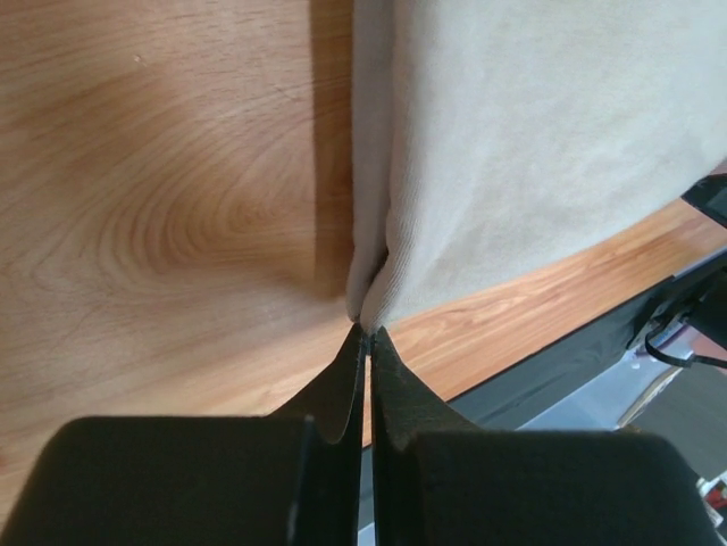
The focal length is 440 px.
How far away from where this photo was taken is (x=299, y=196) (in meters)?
0.12

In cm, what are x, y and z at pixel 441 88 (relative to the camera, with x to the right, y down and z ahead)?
(1.7, -4.6, 10.8)

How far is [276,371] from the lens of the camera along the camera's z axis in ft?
0.52

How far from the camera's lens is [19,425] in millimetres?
112

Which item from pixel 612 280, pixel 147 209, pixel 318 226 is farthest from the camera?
pixel 612 280

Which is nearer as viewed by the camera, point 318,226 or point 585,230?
point 318,226

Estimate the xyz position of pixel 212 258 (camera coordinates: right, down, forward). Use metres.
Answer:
(-0.040, -0.004, 0.112)

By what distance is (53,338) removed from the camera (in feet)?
0.34

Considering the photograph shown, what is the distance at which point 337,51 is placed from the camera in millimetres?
96

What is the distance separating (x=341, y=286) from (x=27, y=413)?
9.1cm

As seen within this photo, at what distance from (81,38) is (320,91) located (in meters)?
0.05

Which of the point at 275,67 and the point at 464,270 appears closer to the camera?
the point at 275,67

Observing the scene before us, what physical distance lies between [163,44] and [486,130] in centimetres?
8.5

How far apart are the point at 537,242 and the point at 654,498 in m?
0.16

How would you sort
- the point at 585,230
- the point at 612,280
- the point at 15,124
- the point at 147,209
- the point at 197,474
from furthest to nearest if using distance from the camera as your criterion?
the point at 612,280, the point at 585,230, the point at 147,209, the point at 15,124, the point at 197,474

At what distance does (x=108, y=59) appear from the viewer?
75 millimetres

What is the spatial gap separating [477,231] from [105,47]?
11.8 cm

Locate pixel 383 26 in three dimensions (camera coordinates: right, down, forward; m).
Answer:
(0.003, -0.054, 0.096)

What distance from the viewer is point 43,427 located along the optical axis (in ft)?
0.38

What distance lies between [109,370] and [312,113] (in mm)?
85

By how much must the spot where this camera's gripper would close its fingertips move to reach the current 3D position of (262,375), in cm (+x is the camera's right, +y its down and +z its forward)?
(-3.7, 1.4, 0.6)

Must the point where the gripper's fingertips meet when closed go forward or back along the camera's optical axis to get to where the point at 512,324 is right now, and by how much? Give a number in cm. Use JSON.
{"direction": "forward", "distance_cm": 10.1}

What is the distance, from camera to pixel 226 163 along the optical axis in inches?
3.88

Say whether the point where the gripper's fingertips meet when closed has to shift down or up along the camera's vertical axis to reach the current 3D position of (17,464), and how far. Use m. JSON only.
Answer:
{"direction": "down", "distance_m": 0.031}

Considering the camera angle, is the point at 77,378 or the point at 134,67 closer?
the point at 134,67

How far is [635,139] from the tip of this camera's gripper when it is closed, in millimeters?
132

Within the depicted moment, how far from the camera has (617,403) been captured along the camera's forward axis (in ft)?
2.11
